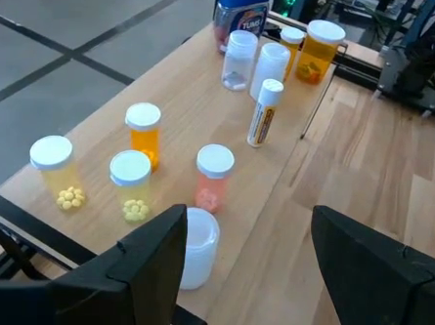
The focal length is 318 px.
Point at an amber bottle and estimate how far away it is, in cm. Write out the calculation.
Pixel: (315, 51)
Endpoints: (304, 44), (333, 59)
Span in pixels = sqrt((333 - 304)^2 + (59 - 44)^2) = 33 px
Actual span ≈ 4.0 cm
Distance from the camera = focal length * actual span / span in pixels = 318 * 4.0 / 33 = 38.5 cm
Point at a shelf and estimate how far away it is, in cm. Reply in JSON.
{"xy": [190, 95], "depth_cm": 36.2}
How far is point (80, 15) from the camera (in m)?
2.357
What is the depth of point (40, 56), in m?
1.978
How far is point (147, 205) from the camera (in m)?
0.250
